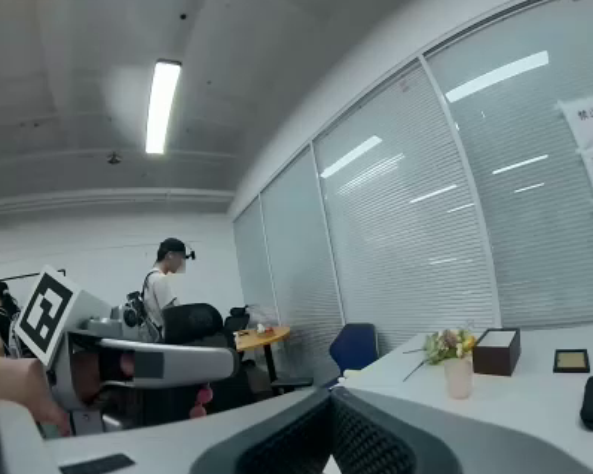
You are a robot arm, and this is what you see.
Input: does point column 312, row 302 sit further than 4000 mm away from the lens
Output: no
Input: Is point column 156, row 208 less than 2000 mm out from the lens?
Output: no
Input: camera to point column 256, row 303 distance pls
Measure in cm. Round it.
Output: 304 cm
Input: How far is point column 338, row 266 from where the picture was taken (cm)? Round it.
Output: 171 cm
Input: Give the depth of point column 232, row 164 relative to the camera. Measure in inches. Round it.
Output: 144 in
